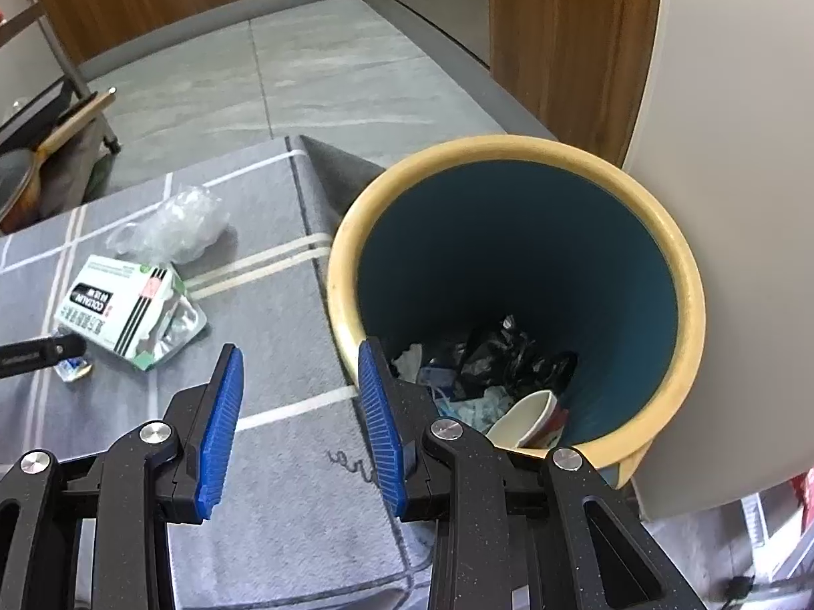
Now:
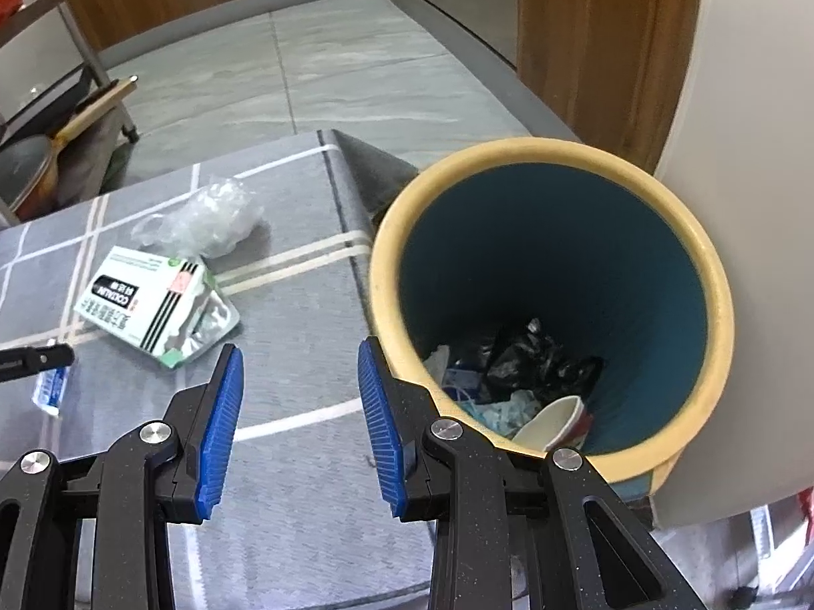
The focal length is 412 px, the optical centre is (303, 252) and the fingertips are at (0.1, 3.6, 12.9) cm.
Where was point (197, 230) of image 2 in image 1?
[167, 237]
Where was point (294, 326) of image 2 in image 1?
[259, 327]
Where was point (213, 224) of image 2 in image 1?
[181, 231]
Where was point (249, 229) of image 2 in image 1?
[216, 235]
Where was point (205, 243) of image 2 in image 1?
[174, 250]
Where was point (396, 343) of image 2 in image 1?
[352, 340]
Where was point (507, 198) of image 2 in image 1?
[473, 196]
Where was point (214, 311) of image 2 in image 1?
[183, 315]
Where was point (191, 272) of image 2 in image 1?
[160, 278]
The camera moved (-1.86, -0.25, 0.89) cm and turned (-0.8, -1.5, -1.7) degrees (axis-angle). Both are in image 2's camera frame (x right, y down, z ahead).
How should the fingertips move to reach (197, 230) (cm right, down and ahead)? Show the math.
Same point in image 1: (167, 237)
Lens distortion: too large to triangulate
Estimated depth: about 30.8 cm
Right of the camera: about -8.1 cm
Down from the camera: about -1.7 cm
From the fingertips = (right, down, depth) - fingertips = (-8.1, -1.7, 30.8) - (0.1, 3.6, 12.9) = (-8.2, -5.3, 17.9) cm
If I closed now, would that point be between the fingertips? no
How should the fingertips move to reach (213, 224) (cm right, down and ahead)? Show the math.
Same point in image 1: (181, 231)
Lens distortion: too large to triangulate
Estimated depth: about 30.0 cm
Right of the camera = (x - centre x) * depth / focal length = (213 - 303) * 30.0 / 412 = -6.6 cm
Down from the camera = (y - centre y) * depth / focal length = (224 - 252) * 30.0 / 412 = -2.0 cm
From the fingertips = (right, down, depth) - fingertips = (-6.6, -2.0, 30.0) - (0.1, 3.6, 12.9) = (-6.7, -5.6, 17.1) cm
If I closed now, would that point be between the fingertips? no
